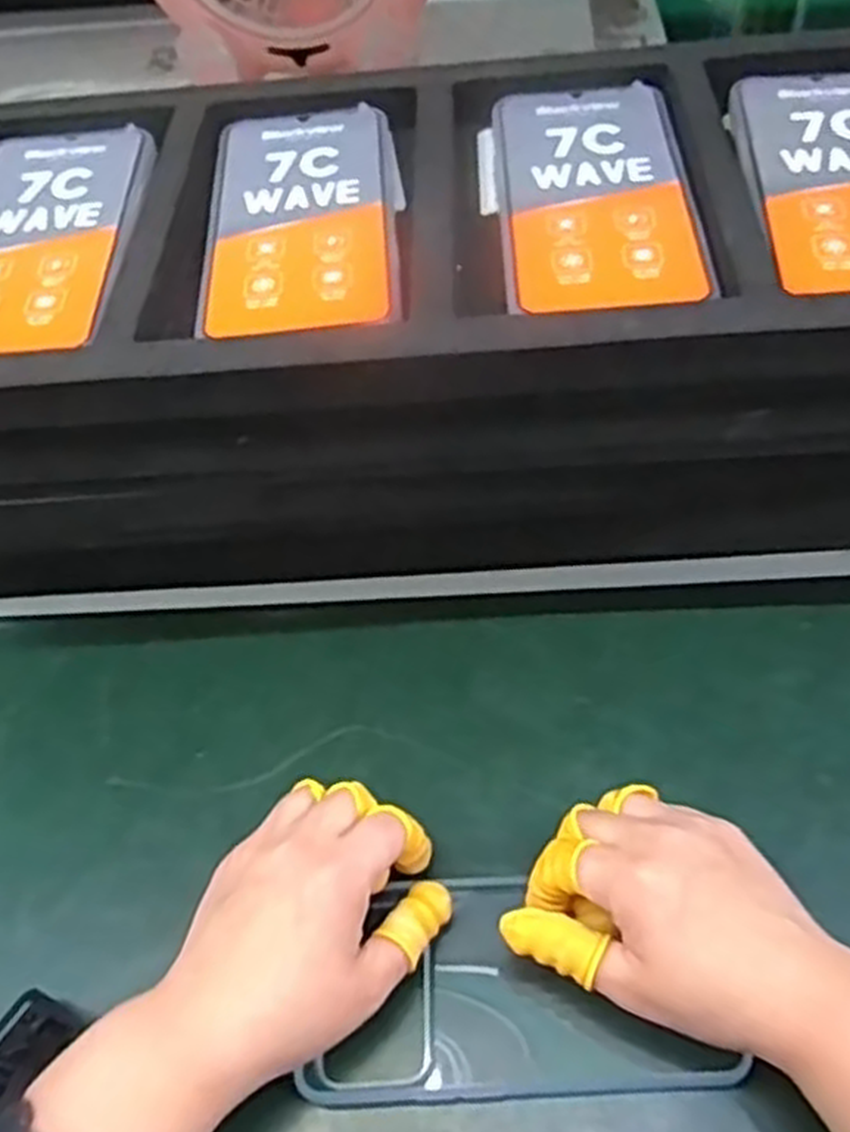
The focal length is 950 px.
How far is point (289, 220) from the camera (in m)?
0.40
